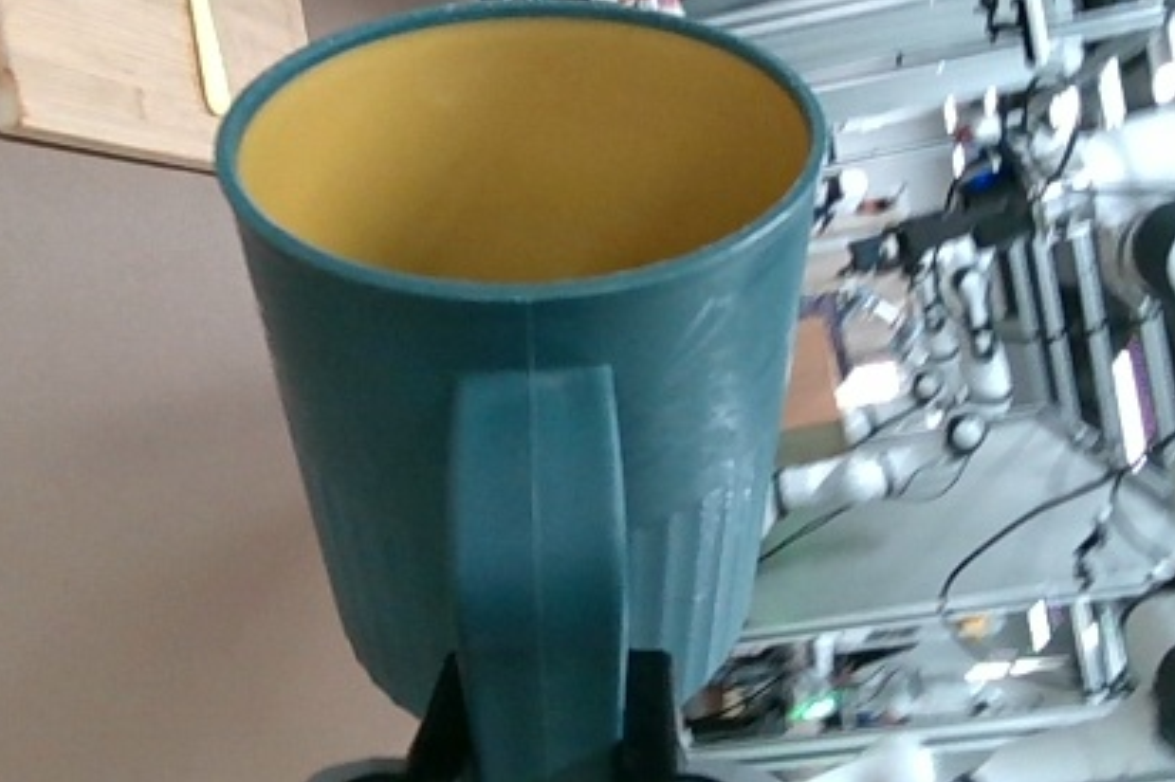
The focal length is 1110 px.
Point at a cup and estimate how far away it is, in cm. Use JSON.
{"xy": [524, 214], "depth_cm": 18.5}
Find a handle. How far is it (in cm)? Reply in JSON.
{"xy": [539, 470], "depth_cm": 11.3}
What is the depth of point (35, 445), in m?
0.502
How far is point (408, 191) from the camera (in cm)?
17.3
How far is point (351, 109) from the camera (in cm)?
16.0
